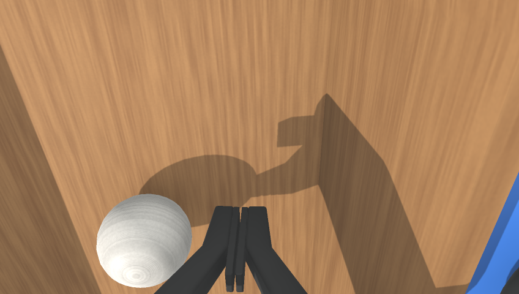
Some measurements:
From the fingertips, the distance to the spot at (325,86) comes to 61 millimeters.
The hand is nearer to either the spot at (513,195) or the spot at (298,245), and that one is the spot at (298,245).
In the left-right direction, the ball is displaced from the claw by 32 millimeters to the left.
